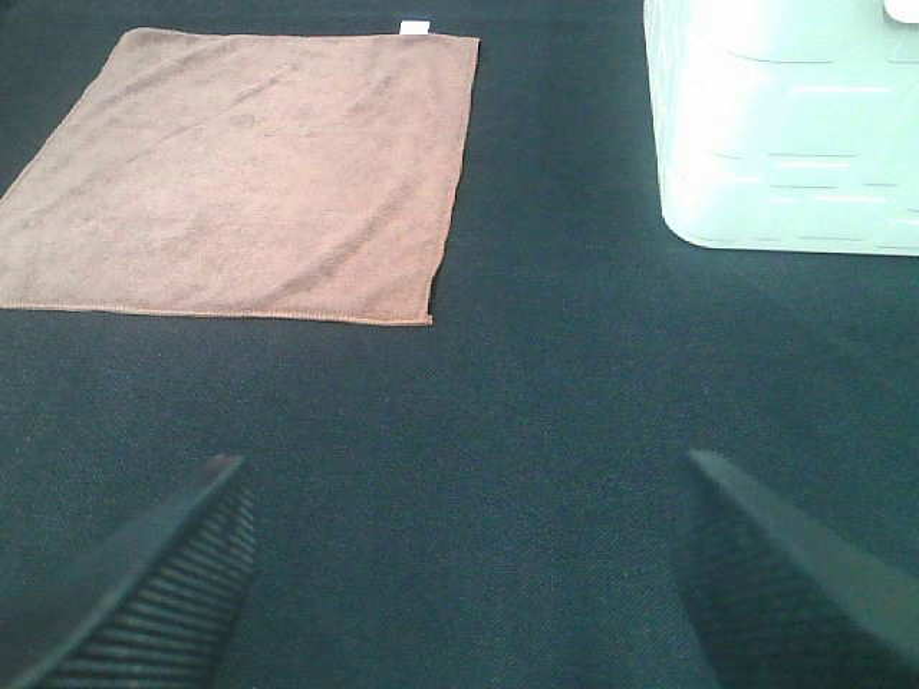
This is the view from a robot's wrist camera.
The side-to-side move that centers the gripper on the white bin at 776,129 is 176 millimetres to the right.
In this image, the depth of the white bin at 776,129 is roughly 390 millimetres.
